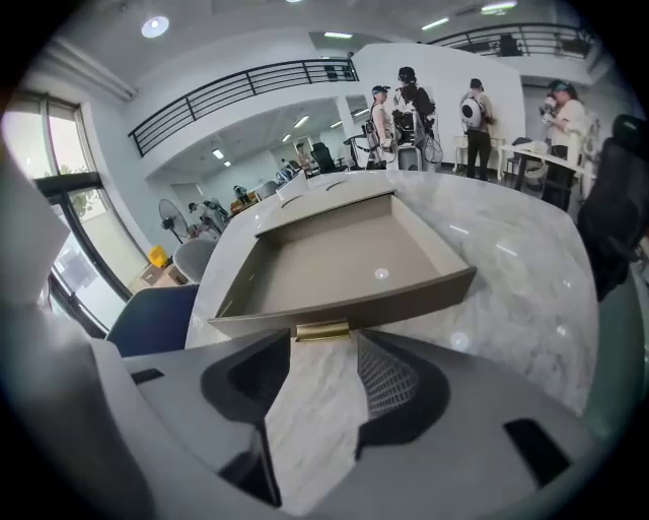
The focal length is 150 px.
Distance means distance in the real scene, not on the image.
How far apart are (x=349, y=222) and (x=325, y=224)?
0.040 m

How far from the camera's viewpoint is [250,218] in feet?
1.971

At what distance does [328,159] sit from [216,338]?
3903 millimetres

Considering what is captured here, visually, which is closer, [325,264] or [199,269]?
[325,264]

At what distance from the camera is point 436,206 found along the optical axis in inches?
8.98

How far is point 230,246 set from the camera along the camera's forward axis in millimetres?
410

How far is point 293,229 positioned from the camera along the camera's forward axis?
0.249 m

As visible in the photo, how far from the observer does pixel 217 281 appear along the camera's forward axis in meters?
0.271

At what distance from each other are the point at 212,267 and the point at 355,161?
161.90 inches

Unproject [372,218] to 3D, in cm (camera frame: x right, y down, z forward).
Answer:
(7.9, -6.1, 24.1)

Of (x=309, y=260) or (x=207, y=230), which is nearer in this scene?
(x=309, y=260)

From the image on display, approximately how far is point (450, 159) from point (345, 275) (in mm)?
4106

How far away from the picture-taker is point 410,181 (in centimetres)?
35.5

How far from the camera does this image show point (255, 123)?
124.77 inches

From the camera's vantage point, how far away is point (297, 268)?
208 mm

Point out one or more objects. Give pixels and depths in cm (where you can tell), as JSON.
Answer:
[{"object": "drawer", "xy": [336, 254], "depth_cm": 20.7}, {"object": "small brass handle", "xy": [322, 331]}]

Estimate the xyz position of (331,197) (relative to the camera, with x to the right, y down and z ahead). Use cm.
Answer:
(1.1, -10.5, 26.3)

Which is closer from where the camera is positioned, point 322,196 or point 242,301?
point 242,301
